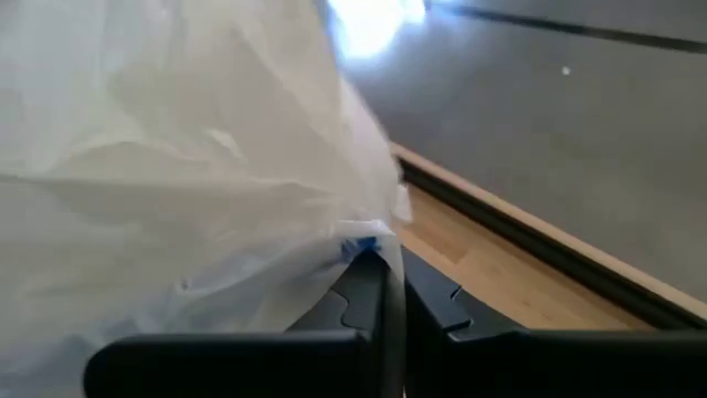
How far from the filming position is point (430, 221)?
44.2 centimetres

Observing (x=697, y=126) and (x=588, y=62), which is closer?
(x=697, y=126)

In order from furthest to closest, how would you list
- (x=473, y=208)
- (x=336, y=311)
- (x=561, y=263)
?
(x=473, y=208) → (x=561, y=263) → (x=336, y=311)

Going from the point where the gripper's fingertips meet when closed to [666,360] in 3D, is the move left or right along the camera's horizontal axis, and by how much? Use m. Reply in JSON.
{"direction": "right", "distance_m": 0.020}

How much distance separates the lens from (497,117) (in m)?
1.53

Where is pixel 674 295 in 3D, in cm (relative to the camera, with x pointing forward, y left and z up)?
(30.7, -27.9, -8.4)

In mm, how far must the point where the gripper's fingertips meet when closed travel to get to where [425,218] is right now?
348

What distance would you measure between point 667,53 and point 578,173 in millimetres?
704

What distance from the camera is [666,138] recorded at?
4.039 feet

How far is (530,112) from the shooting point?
4.885 feet

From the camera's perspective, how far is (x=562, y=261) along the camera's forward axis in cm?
35.7

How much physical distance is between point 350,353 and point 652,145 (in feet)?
5.25

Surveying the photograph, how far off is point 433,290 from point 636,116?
1.65m

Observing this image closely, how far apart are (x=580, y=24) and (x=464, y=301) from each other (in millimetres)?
2141

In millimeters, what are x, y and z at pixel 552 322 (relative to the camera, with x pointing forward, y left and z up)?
(338, -190, -117)

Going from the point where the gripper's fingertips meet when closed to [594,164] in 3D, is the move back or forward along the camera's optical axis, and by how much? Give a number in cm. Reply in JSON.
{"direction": "forward", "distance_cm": 115.4}

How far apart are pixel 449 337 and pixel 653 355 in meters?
0.03

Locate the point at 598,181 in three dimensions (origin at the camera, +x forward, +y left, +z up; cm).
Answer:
(122.5, -84.7, 6.0)

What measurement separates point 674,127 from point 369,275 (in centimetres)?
164.1

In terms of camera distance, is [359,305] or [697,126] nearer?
[359,305]

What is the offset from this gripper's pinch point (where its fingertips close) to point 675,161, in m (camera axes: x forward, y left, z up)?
(1.063, -1.058, 0.142)

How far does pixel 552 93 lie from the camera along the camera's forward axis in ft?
4.95

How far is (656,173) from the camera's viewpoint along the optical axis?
1.17 m

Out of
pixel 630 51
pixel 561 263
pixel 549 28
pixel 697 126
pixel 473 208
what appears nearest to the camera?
pixel 561 263

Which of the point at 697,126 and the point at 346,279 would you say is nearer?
the point at 346,279

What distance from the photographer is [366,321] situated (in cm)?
6.1

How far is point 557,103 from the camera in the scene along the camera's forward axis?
147.0 cm
